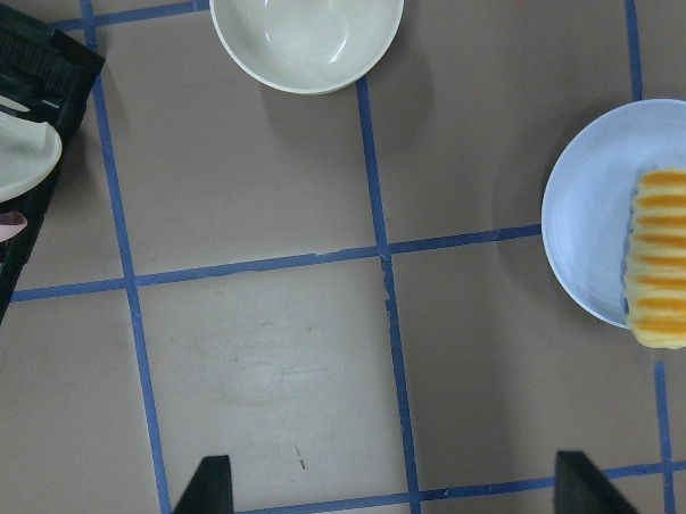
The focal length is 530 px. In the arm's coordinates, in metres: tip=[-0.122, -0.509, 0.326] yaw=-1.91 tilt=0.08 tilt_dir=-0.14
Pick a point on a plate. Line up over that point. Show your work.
Plate: pixel (643, 137)
Spot straight below the gripper: (371, 324)
Offset right in the picture ≈ 0.247 m
Offset up in the picture ≈ 0.165 m
Picture right, in the arm's axes = (cos(yaw), sin(yaw)) = (cos(-1.91), sin(-1.91)) = (-0.333, -0.943)
Picture up, in the arm's axes = (-sin(yaw), cos(yaw)) = (0.943, -0.333)
Move = offset right × picture right + offset up × picture up = 0.247 × (-0.333, -0.943) + 0.165 × (0.943, -0.333) = (0.073, -0.288) m
Target = tip + move = (-0.122, -0.509) + (0.073, -0.288) = (-0.049, -0.797) m
Length of the move = √(0.073² + (-0.288)²) = 0.297 m
Already lined up (within 0.02 m)? 0.297 ≥ 0.02, so no
